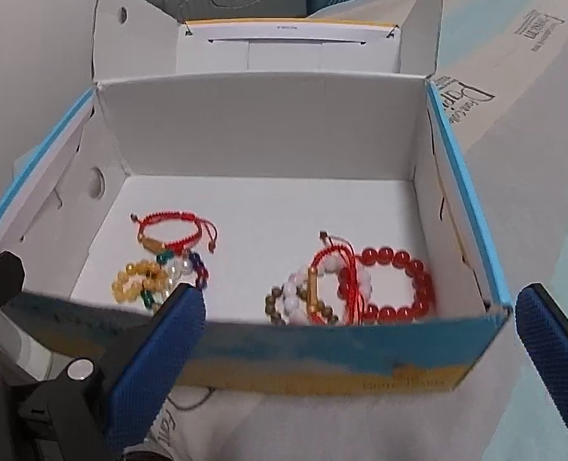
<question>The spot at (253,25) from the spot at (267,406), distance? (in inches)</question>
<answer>Around 20 in, point to point.</answer>
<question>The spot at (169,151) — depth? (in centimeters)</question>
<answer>Looks like 40 cm.</answer>
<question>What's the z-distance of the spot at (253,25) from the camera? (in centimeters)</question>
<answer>I'd estimate 52 cm.</answer>
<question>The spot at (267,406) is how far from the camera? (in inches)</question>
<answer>About 10 in.</answer>
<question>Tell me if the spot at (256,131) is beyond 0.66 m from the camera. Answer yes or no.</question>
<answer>no</answer>
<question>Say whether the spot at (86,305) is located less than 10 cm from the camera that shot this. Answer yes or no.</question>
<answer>no</answer>
